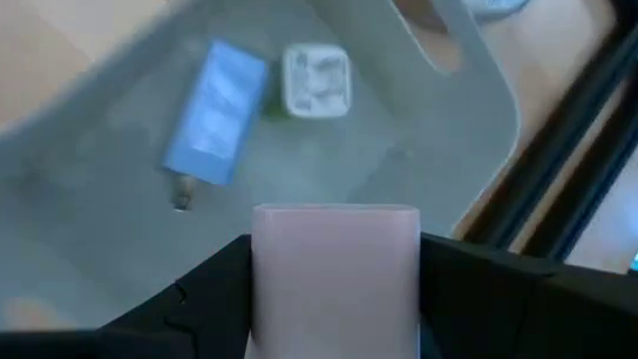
Input: Q: distance between pixel (x=496, y=245) and the grey tray at (x=67, y=212)? No need to be exact.
Output: 26 centimetres.
Input: Depth ordering question: pixel (x=194, y=292) in front of pixel (x=530, y=173) relative to the camera?
Output: Yes.
Input: How far back from the lens is the grey tray at (x=67, y=212)? No need to be exact.
Output: 17 centimetres.
Input: 15 centimetres: is pixel (x=527, y=17) farther than that from the camera?
Output: Yes.
Input: Need depth of the white block at (x=333, y=293) from the camera. No need to be exact.
Output: 8 centimetres.
Input: Is pixel (x=341, y=148) more distant from the camera than 40 centimetres?
Output: No.
